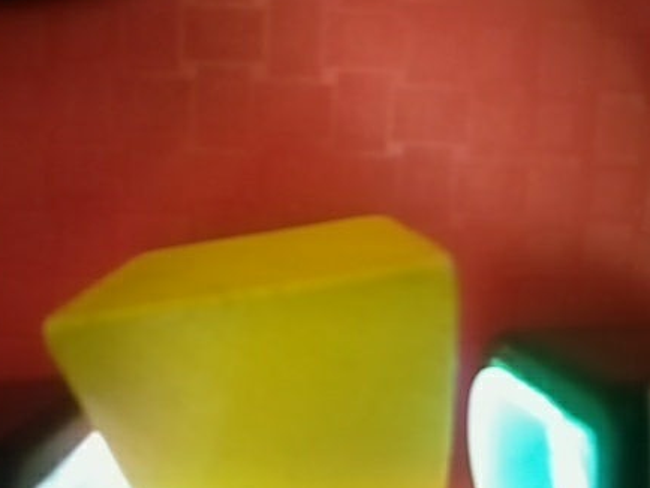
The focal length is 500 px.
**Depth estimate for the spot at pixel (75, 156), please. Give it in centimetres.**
~6.5 centimetres

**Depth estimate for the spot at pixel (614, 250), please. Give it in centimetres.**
~7.4 centimetres

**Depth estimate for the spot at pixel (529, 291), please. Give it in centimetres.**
~7.4 centimetres

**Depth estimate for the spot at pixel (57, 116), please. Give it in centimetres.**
~6.4 centimetres

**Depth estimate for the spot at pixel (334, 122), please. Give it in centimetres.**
~6.7 centimetres

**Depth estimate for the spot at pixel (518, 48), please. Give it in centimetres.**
~6.7 centimetres

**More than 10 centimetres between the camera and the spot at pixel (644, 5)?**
no

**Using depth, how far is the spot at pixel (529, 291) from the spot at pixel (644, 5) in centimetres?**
~4.5 centimetres

